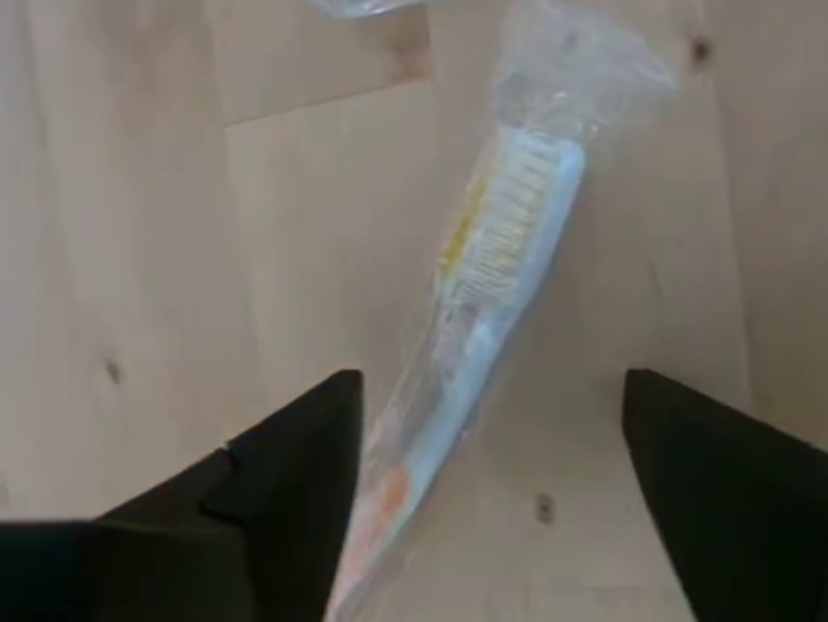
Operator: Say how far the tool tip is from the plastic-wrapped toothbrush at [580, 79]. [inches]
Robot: Around 2.1 in, I'd say.
